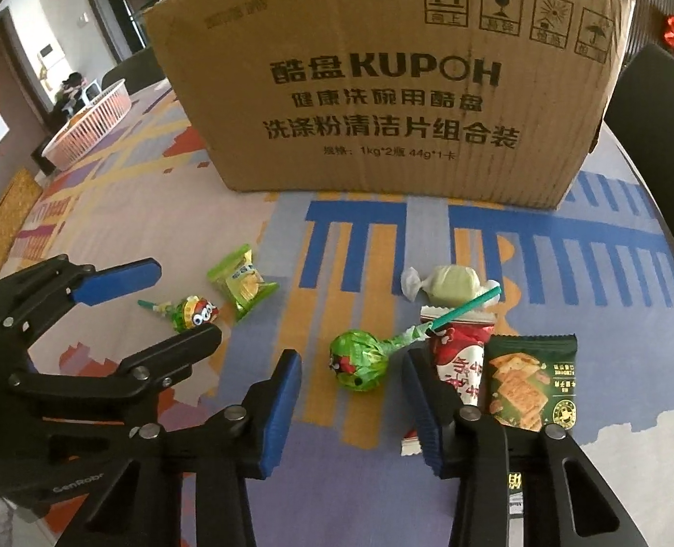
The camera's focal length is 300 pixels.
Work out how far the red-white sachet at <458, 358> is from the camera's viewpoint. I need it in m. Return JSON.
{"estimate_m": 0.107}
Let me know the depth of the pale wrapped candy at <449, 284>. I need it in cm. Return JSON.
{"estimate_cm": 13.4}
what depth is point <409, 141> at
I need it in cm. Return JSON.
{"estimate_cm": 13.9}
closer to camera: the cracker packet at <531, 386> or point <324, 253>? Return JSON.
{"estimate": "cracker packet at <531, 386>"}
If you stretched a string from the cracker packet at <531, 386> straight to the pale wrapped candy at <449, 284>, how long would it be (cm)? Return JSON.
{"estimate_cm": 6.2}
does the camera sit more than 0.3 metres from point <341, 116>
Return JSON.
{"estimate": false}
